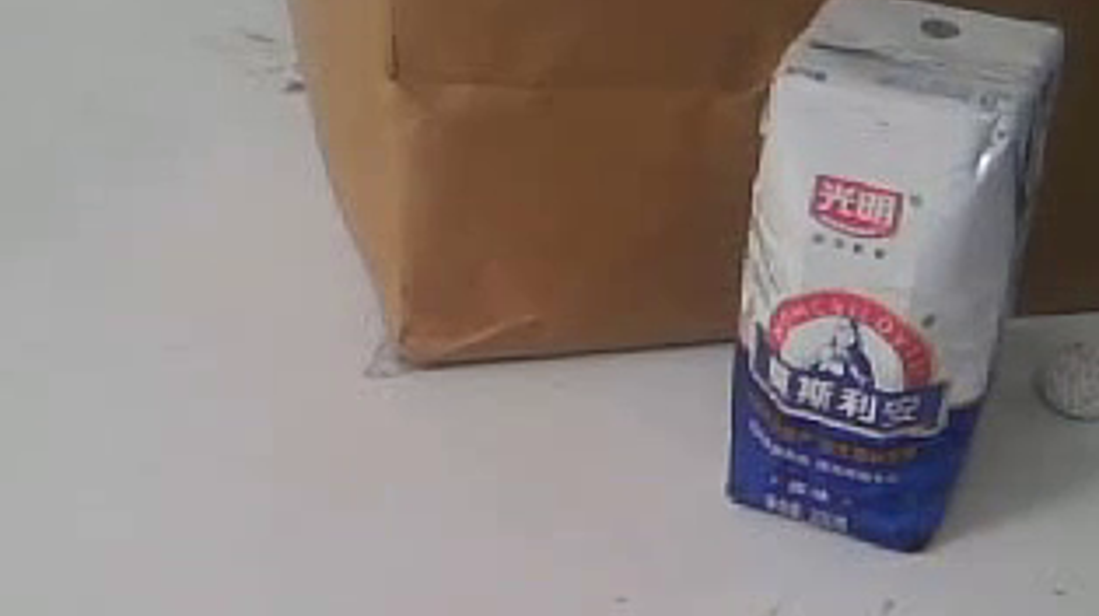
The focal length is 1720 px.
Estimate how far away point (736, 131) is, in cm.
37.4
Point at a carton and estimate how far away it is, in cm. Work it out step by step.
Position in the image: (897, 267)
Edge pixels: (819, 527), (930, 3)
Size in pixels = √((930 − 819)² + (527 − 3)²) = 536 px
Real size ≈ 10.7 cm
Distance = focal length × real size / size in pixels = 1720 × 10.7 / 536 = 34.3 cm
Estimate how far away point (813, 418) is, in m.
0.347
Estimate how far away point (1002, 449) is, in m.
0.395
